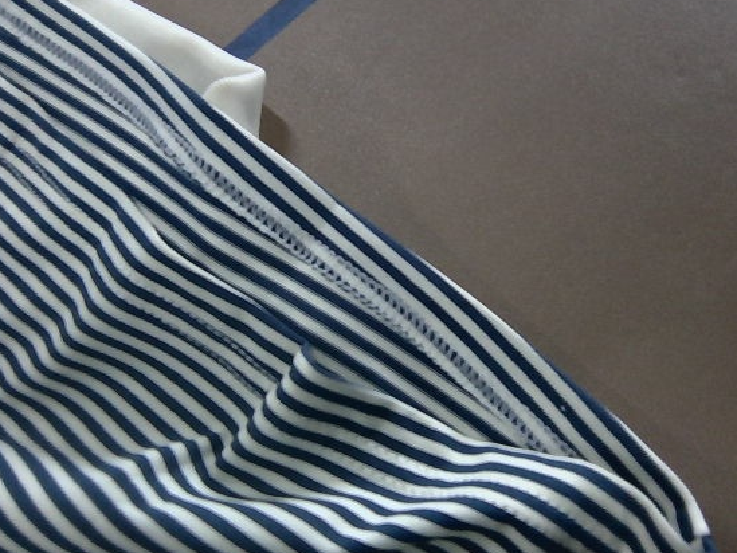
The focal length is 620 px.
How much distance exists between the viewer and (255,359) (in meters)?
0.173

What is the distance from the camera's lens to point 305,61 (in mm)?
207

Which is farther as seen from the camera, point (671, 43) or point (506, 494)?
point (671, 43)

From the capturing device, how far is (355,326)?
172mm

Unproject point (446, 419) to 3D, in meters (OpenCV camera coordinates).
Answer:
(0.020, 0.037, 0.163)

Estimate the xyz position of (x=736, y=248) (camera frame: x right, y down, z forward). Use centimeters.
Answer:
(10.0, -0.7, 16.6)

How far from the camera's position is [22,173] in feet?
0.667

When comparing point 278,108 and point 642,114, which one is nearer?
point 642,114

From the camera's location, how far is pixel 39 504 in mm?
153

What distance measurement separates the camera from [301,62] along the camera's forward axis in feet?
0.680

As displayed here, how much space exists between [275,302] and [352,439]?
0.043m

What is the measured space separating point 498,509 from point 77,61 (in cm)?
18.9

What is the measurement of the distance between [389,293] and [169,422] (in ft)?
0.232

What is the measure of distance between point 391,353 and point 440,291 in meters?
0.022

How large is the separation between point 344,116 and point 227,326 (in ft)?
0.251

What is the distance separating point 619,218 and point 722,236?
0.027m

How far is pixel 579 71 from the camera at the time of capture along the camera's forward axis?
18.9 cm

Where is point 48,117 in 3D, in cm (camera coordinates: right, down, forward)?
(-10.5, -5.2, 20.6)

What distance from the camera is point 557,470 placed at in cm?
14.3

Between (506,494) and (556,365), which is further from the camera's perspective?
(556,365)

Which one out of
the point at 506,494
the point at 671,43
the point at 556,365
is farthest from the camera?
the point at 671,43

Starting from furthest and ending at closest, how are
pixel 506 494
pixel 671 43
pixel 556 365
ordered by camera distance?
pixel 671 43 → pixel 556 365 → pixel 506 494

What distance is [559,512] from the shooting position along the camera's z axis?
139mm
